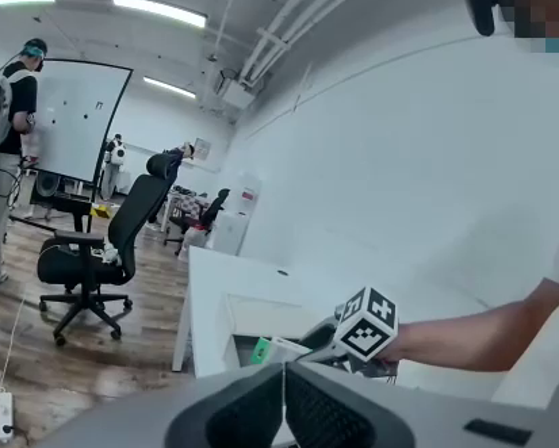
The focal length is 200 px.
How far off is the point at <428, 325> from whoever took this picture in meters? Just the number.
0.247
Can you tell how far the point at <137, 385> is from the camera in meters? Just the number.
0.713
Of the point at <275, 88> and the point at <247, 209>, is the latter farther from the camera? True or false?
false
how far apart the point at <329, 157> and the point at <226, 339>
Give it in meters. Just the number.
1.162
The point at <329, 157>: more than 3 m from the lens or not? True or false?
false
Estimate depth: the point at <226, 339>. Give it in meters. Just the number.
0.341
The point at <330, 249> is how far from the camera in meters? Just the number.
0.963
